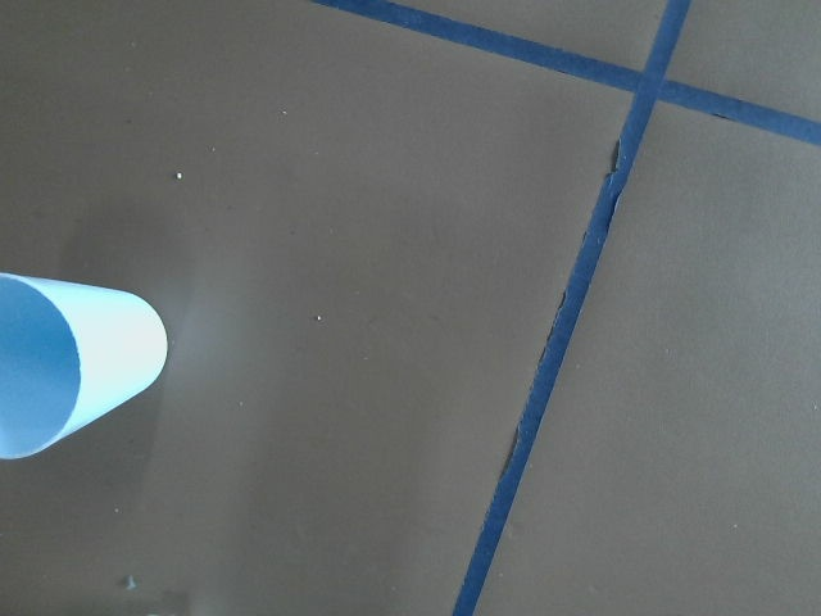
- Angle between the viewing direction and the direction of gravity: 8°
